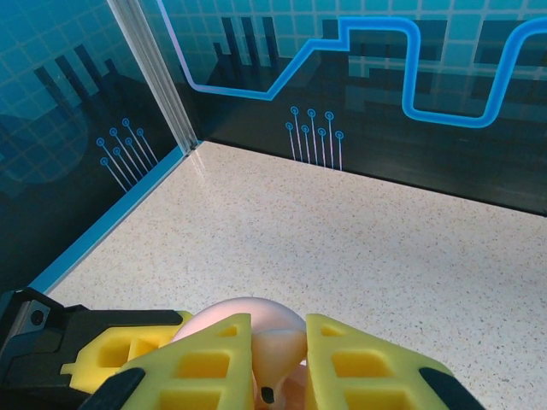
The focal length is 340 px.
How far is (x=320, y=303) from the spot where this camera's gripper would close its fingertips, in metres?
0.43

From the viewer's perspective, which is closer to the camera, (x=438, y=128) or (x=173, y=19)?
(x=438, y=128)

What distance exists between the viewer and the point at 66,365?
0.361ft

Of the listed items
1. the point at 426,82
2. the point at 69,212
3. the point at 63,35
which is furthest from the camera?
the point at 69,212

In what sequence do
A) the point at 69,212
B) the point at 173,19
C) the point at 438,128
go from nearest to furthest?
1. the point at 438,128
2. the point at 173,19
3. the point at 69,212

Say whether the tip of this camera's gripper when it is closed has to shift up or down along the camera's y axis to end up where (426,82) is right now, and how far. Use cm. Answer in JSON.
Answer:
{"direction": "up", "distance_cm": 22.0}

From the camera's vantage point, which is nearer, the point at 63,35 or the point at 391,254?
the point at 391,254

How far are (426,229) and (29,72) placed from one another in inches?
28.71

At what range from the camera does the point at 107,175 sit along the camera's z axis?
0.75m

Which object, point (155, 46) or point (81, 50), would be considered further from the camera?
point (155, 46)

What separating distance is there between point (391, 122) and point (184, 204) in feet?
1.45

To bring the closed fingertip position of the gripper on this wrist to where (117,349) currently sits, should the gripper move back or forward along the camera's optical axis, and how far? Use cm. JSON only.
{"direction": "forward", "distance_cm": 2.2}

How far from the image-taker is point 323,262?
1.819 feet

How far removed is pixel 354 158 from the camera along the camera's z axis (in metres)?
0.66

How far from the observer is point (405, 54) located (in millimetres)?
475

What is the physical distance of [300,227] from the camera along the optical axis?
614 mm

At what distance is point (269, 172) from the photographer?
0.73 metres

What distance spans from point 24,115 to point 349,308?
0.64 metres

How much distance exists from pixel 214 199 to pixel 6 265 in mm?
406

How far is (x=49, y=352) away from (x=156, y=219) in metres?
0.61

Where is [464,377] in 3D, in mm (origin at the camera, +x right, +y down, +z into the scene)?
(233, 207, 406)

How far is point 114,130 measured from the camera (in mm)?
732

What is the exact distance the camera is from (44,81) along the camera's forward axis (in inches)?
23.36

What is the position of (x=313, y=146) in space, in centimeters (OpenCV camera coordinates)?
(8.0, -12.9, 69.5)

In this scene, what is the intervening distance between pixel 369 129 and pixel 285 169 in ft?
0.68

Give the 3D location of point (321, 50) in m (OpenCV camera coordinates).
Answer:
(0.076, -0.255, 0.539)

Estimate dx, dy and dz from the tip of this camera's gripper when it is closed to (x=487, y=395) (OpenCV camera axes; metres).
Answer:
(0.249, 0.185, 0.296)
